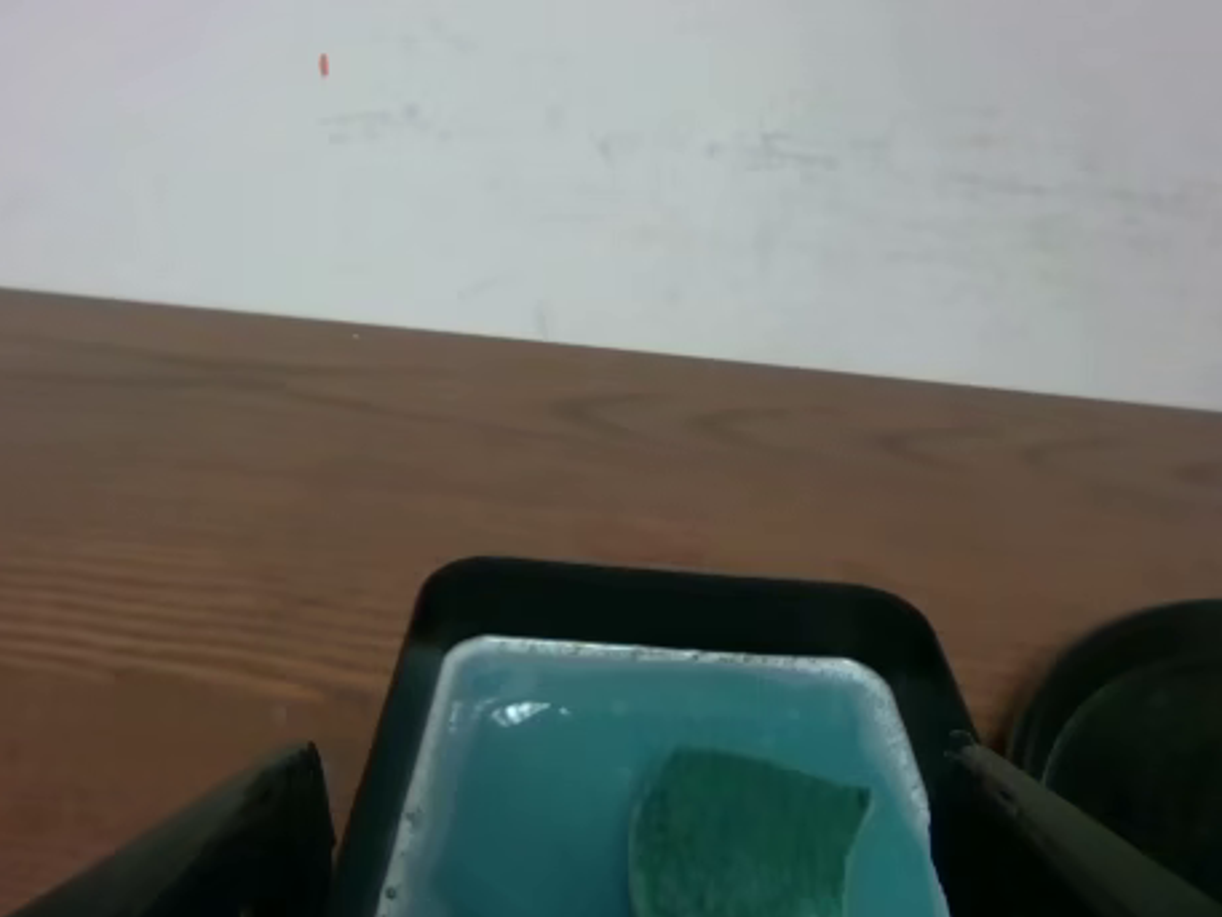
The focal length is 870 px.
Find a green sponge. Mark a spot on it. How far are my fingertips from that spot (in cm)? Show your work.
Where the fingertips would meet: pixel (627, 790), depth ≈ 9.5 cm
Green sponge: pixel (750, 835), depth ≈ 24.8 cm
Forward = object depth − fingertip depth = 24.8 − 9.5 = 15.3 cm
Right of the fingertips ≈ 3.4 cm
Down from the fingertips ≈ 6.7 cm
Distance = √(forward² + right² + down²) = √(15.3² + 3.4² + 6.7²) = 17.0 cm
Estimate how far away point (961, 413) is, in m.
0.581
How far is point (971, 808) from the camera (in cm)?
8.9
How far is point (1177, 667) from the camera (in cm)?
36.5
